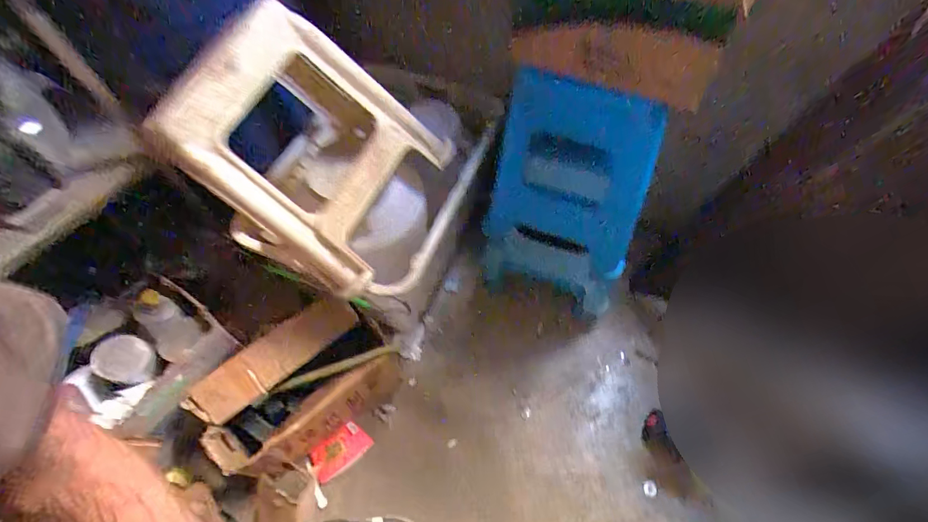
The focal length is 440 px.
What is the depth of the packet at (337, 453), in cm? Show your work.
Opposite edges: (313, 474), (366, 433)
Real size: about 16.6 cm
Apparent size = sqrt((366 - 313)^2 + (474 - 433)^2) = 67 px
Depth = focal length * real size / apparent size = 440 * 16.6 / 67 = 109.0 cm
